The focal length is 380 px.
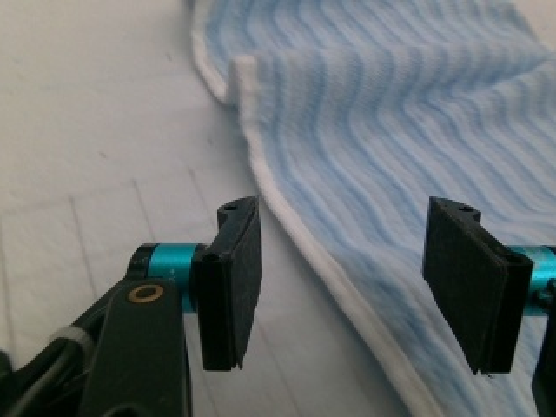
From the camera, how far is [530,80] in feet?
0.677

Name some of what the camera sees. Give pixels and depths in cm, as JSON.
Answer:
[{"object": "towel", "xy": [461, 131], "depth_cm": 18.9}]

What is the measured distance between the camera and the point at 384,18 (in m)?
0.246

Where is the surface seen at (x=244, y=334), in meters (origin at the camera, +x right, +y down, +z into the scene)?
(-0.007, 0.026, 0.079)

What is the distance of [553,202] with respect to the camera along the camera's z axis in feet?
0.562

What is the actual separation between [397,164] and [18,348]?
14.8 cm

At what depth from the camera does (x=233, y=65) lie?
6.08 inches

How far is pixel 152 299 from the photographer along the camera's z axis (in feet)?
0.217

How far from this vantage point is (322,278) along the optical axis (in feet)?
0.413

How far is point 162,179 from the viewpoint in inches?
5.51

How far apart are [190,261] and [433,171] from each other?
0.131 meters

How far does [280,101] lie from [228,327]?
0.109 meters

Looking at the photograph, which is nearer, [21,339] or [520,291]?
[520,291]

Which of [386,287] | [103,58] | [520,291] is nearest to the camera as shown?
[520,291]

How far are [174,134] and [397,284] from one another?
103 mm

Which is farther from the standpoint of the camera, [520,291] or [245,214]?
[245,214]

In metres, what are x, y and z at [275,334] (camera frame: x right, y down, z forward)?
(-0.001, 0.038, 0.113)

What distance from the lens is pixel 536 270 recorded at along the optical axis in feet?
0.232
